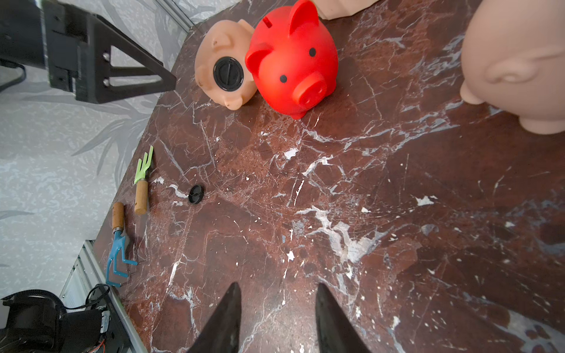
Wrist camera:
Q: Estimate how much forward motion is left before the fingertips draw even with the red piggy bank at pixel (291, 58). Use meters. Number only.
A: 0.167
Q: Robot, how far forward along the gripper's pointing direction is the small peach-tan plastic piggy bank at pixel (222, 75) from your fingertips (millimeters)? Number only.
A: 267
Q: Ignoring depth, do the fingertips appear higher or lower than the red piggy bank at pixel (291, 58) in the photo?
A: lower
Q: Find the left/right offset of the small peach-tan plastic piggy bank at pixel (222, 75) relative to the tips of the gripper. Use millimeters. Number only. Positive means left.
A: +83
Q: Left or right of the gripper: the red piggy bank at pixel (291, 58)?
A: right
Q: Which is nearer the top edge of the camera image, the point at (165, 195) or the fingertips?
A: the point at (165, 195)
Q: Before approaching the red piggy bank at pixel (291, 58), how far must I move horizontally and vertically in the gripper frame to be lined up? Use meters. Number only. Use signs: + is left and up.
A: [-0.014, +0.100]
